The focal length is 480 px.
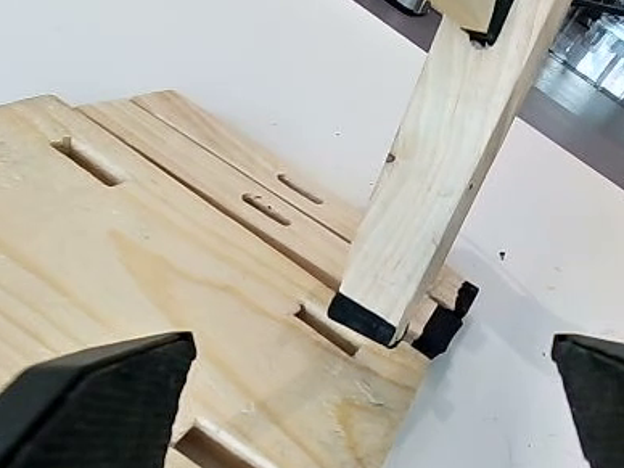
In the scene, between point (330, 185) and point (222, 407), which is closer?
point (222, 407)

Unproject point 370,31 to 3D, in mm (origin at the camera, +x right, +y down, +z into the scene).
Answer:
(79, -258, 679)

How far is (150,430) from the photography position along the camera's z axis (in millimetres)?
80

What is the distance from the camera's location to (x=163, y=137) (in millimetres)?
304

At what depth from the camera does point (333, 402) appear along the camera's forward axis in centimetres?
19.7

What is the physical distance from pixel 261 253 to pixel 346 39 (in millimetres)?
441

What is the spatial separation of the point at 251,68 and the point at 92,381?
43.2 centimetres

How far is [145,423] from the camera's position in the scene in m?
0.078

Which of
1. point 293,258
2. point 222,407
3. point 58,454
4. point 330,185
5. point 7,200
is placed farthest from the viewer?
point 330,185

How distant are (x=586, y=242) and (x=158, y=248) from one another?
0.436 m

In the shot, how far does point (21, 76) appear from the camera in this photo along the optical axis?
334mm

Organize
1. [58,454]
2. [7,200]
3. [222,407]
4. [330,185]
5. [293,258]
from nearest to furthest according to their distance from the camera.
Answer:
1. [58,454]
2. [222,407]
3. [7,200]
4. [293,258]
5. [330,185]

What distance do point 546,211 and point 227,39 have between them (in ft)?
1.155

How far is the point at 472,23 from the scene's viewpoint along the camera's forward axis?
166 millimetres

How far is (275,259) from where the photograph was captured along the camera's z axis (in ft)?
0.833

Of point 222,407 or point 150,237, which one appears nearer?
point 222,407

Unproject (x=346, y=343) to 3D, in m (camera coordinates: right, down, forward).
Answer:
(0.016, 0.053, 0.229)

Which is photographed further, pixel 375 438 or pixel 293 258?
pixel 293 258

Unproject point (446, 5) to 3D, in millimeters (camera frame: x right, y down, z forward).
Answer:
(42, -69, 159)

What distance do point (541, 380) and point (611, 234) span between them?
30.9cm

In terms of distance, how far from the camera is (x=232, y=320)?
0.696 ft

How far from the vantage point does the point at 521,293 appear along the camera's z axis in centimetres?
36.9

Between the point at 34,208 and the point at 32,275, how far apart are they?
39 mm
